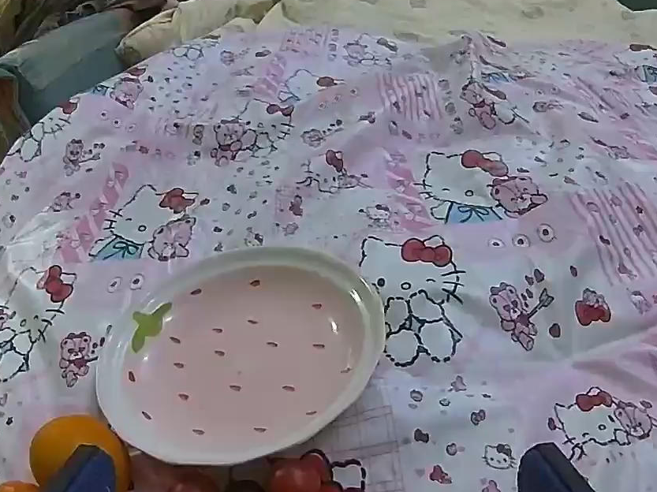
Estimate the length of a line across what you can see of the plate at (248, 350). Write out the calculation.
Real span ~ 19.7 cm
Opposite edges: (98, 399), (382, 311)
Span in the image = sqrt((382 - 98)**2 + (399 - 311)**2) = 297 px
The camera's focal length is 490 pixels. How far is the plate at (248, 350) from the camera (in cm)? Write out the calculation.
Distance from the camera = focal length * real span / span in the image = 490 * 19.7 / 297 = 32.5 cm
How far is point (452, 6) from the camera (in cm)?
105.3
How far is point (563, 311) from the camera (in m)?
0.321
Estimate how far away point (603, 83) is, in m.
0.595
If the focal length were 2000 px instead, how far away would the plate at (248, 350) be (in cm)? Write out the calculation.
Distance from the camera = focal length * real span / span in the image = 2000 * 19.7 / 297 = 132.7 cm
